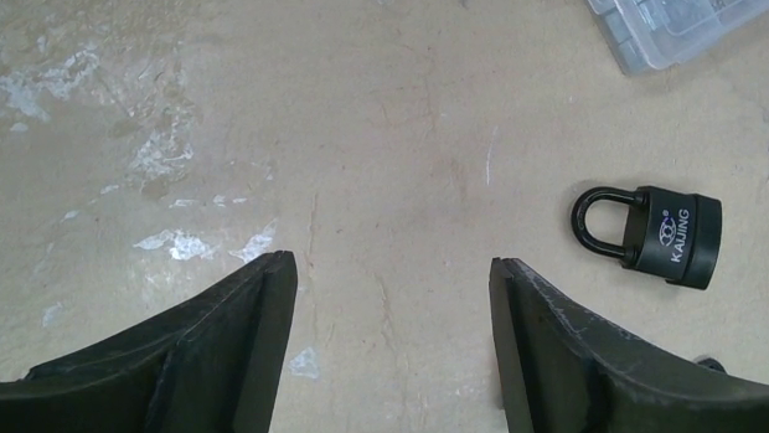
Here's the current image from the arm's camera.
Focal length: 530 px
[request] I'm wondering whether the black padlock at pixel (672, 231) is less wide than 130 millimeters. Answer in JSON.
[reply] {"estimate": true}
